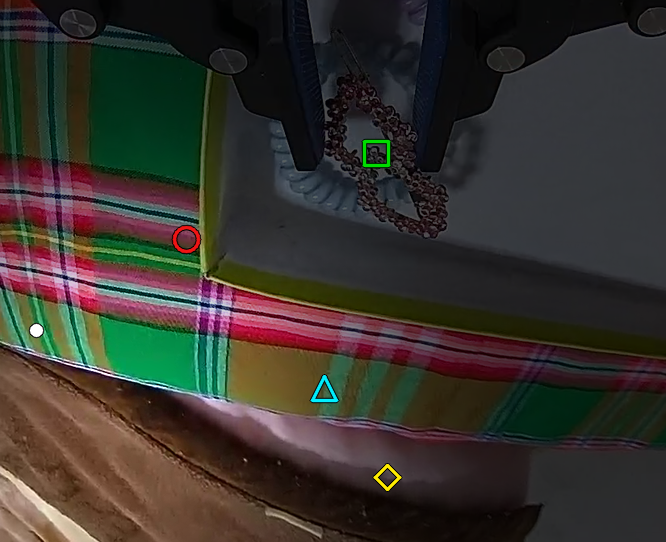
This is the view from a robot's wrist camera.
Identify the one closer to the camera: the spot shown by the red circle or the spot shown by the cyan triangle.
Looking at the spot shown by the red circle and the spot shown by the cyan triangle, what sits nearer the lens is the spot shown by the red circle.
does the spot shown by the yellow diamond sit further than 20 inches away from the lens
No.
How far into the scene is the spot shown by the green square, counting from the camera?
Looking through the camera, the spot shown by the green square is about 5.1 inches away.
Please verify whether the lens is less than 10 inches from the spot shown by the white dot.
Yes.
